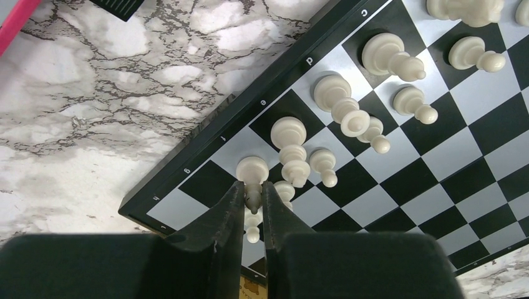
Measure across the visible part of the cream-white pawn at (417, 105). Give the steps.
True size ≈ 2.4 cm
Opposite edges: (396, 95), (438, 116)
Apparent size = √((438 − 396)² + (116 − 95)²) = 47 px
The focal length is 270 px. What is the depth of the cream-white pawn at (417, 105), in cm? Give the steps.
Distance from the camera = focal length × true size ÷ apparent size = 270 × 2.4 ÷ 47 = 13.8 cm
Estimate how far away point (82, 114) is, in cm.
15.6
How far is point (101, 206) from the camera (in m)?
0.197
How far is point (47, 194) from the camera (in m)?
0.187
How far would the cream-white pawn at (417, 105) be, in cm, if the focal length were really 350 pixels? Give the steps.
Distance from the camera = focal length × true size ÷ apparent size = 350 × 2.4 ÷ 47 = 17.9 cm
